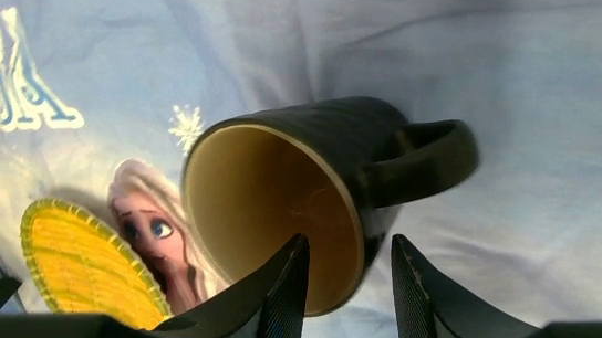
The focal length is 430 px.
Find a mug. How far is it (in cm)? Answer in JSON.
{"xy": [271, 189], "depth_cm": 16.3}
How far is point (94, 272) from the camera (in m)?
0.353
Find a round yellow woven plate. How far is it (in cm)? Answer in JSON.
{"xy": [84, 268], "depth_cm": 35.6}
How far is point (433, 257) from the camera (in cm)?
19.9
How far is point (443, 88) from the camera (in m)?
0.166
